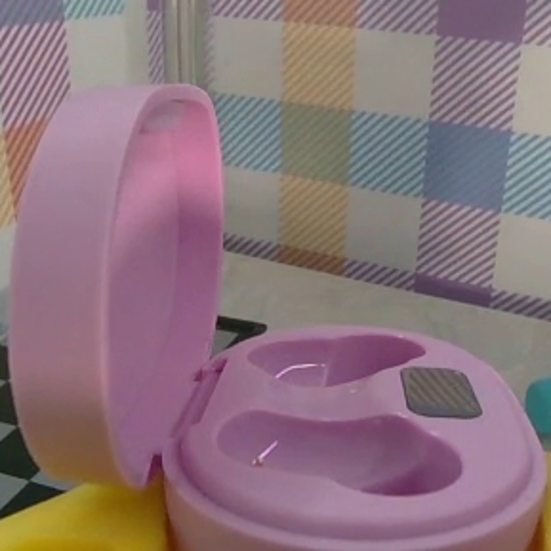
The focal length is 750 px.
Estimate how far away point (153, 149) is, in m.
0.09
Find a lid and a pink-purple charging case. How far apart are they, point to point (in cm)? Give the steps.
Lid: at (145, 180), depth ≈ 8.6 cm
Pink-purple charging case: at (401, 542), depth ≈ 6.0 cm
Offset in the image plane ≈ 4.1 cm
Depth offset = 8.6 - 6.0 = 2.6 cm
Straight-line distance = √(offset in the image plane² + depth offset²) = √(4.1² + 2.6²) = 4.9 cm
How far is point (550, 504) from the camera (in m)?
0.07
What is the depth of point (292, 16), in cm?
82.4
